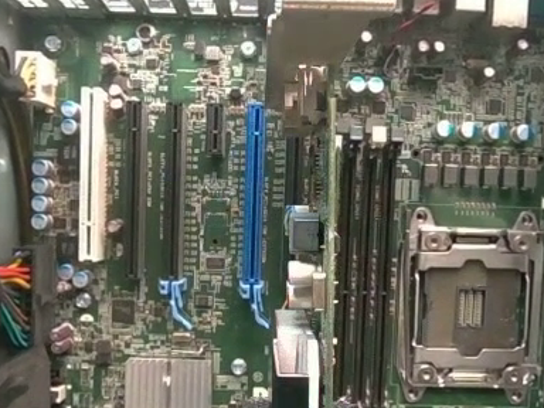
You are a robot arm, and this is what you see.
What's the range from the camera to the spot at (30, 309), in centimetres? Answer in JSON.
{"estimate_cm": 26.6}
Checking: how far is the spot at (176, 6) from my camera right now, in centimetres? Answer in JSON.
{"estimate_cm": 27.7}
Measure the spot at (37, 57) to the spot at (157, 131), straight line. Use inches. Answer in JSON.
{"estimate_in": 2.6}
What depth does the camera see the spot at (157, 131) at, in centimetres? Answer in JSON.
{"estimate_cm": 29.1}
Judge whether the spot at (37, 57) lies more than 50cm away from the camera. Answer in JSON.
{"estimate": false}
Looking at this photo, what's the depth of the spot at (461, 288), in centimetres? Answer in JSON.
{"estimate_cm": 28.9}
